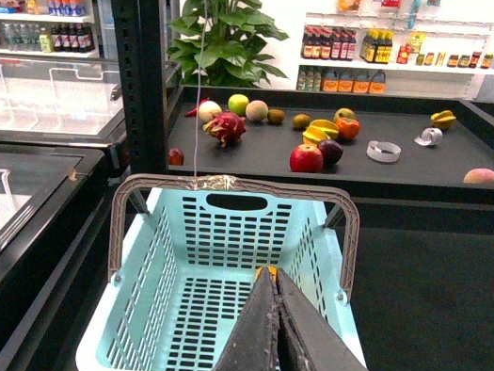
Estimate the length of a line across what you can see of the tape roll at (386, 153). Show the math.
Real span ≈ 10.3 cm
Edges: (367, 151), (399, 153)
Span in the image = sqrt((399 - 367)^2 + (153 - 151)^2) = 32 px
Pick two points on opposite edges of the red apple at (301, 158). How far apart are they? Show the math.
Real span ≈ 9.6 cm
Edges: (290, 158), (323, 158)
Span in the image = 323 - 290 = 33 px
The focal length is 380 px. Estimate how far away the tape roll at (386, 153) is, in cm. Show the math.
Distance = focal length * real span / span in the image = 380 * 10.3 / 32 = 122.3 cm
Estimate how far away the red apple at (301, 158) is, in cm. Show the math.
Distance = focal length * real span / span in the image = 380 * 9.6 / 33 = 110.5 cm
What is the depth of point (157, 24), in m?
0.74
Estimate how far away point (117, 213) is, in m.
0.45
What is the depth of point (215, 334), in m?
0.63
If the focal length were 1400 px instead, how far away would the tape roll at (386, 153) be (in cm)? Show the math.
Distance = focal length * real span / span in the image = 1400 * 10.3 / 32 = 450.6 cm
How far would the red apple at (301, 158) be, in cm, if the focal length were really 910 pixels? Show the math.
Distance = focal length * real span / span in the image = 910 * 9.6 / 33 = 264.7 cm
